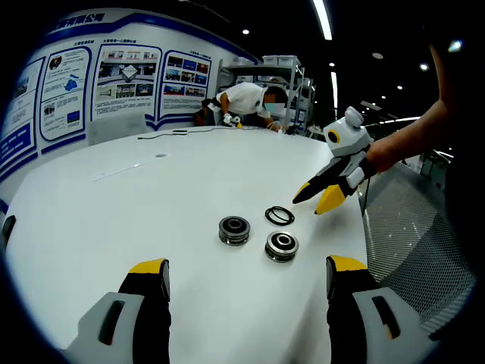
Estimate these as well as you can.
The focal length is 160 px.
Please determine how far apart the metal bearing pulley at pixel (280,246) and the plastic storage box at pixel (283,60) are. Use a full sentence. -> A string stretched from the metal bearing pulley at pixel (280,246) to the plastic storage box at pixel (283,60) would measure 285cm.
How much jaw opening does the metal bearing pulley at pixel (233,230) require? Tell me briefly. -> The metal bearing pulley at pixel (233,230) is roughly 4cm across.
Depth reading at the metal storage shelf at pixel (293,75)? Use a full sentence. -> Looking through the camera, the metal storage shelf at pixel (293,75) is about 195cm away.
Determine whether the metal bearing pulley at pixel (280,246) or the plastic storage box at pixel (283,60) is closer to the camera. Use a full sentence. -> Comparing the metal bearing pulley at pixel (280,246) and the plastic storage box at pixel (283,60), the smaller distance from the camera belongs to the metal bearing pulley.
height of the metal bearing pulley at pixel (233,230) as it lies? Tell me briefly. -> The metal bearing pulley at pixel (233,230) stands 2cm high.
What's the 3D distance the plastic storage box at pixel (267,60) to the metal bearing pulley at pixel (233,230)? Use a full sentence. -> Measured point to point, the plastic storage box at pixel (267,60) and the metal bearing pulley at pixel (233,230) are 298cm apart.
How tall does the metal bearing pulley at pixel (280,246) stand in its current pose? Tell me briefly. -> The metal bearing pulley at pixel (280,246) stands 2cm high.
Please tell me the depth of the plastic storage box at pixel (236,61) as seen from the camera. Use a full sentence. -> The distance from the camera to the plastic storage box at pixel (236,61) comes out to 240cm.
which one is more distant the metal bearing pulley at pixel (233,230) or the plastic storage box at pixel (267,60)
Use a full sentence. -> Comparing how far the metal bearing pulley at pixel (233,230) and the plastic storage box at pixel (267,60) are from the camera, the farther is the plastic storage box.
